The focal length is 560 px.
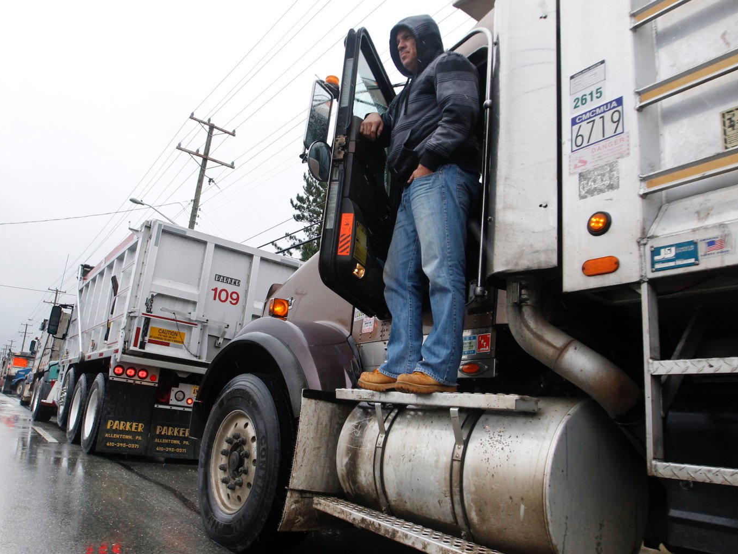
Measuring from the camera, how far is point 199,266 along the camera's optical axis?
8032mm

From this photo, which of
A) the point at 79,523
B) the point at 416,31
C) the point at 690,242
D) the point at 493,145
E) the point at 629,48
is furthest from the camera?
the point at 79,523

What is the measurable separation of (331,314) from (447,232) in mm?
1362

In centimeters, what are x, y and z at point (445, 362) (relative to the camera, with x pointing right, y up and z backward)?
(33, -37, -243)

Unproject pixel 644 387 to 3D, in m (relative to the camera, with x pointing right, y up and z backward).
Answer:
(1.02, -0.41, -2.06)

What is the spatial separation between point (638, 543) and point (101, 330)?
878cm

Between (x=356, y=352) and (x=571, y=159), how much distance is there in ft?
5.64

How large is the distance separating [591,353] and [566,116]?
3.12 feet

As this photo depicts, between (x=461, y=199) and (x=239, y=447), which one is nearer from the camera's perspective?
(x=461, y=199)

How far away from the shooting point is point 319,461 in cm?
277

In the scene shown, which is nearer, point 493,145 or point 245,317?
point 493,145

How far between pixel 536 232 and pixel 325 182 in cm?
150

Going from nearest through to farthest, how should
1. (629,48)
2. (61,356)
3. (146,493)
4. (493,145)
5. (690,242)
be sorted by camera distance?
(690,242)
(629,48)
(493,145)
(146,493)
(61,356)

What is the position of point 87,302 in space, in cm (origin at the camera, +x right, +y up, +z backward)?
(-559, -50, -1124)

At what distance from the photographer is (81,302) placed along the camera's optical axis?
12.0m

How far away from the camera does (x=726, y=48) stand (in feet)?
5.68

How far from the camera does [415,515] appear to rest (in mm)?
2298

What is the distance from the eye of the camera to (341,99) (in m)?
3.10

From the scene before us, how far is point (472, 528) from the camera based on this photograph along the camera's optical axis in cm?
206

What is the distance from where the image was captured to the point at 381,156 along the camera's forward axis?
3439 mm

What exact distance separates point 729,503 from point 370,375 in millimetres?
1530

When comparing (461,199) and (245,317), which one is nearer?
(461,199)

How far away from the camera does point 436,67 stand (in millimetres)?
2774
